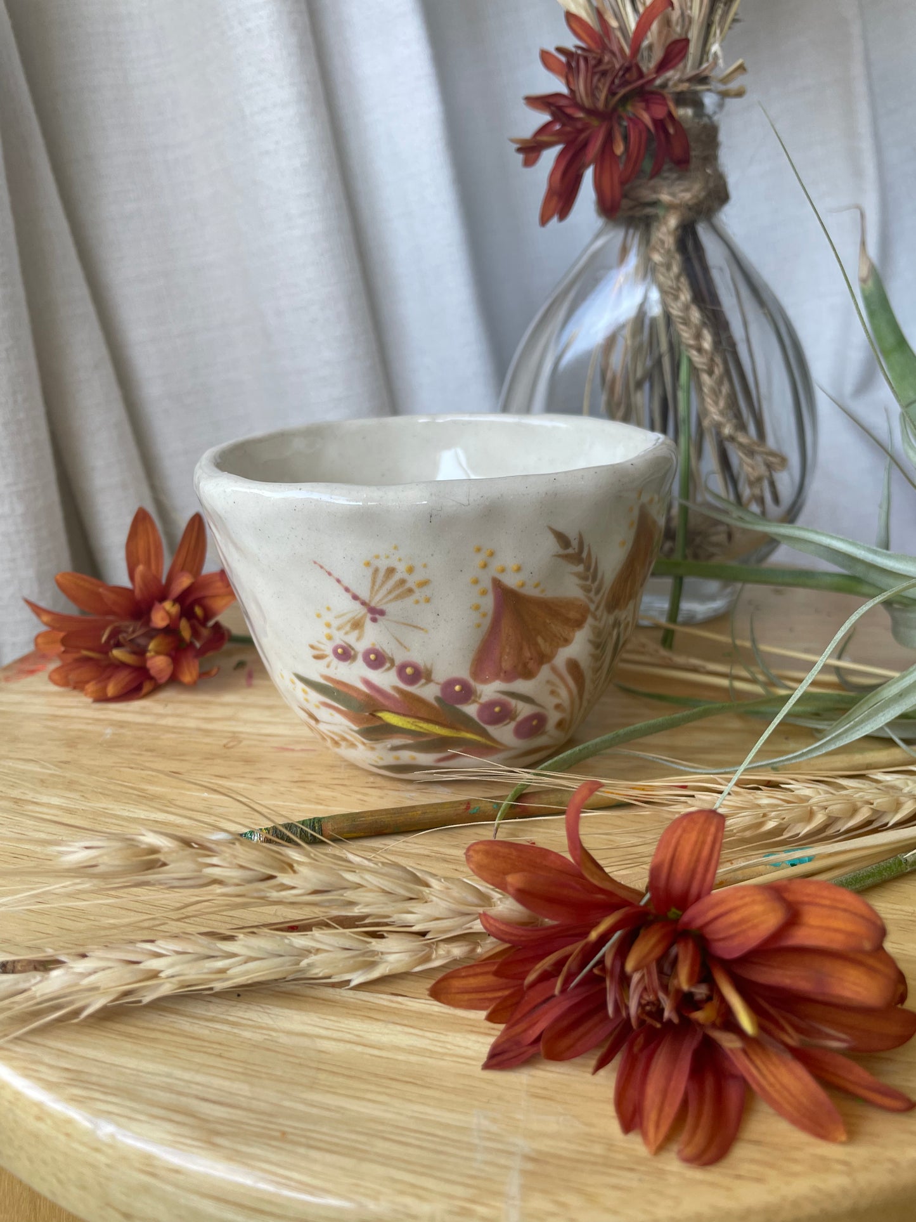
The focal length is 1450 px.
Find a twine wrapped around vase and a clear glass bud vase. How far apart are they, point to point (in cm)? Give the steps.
Twine wrapped around vase: at (678, 290), depth ≈ 38.8 cm
Clear glass bud vase: at (665, 390), depth ≈ 40.3 cm
Difference in the image plane ≈ 2.4 cm
Depth difference = 40.3 - 38.8 = 1.5 cm
Total distance = sqrt(difference in the image plane^2 + depth difference^2) = sqrt(2.4^2 + 1.5^2) = 2.8 cm
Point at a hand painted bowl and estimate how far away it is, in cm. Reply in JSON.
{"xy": [441, 573], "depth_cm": 28.4}
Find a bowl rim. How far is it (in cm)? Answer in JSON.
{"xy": [440, 485], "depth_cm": 27.6}
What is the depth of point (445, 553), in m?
0.28
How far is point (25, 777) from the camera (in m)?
0.33
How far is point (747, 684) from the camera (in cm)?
36.5
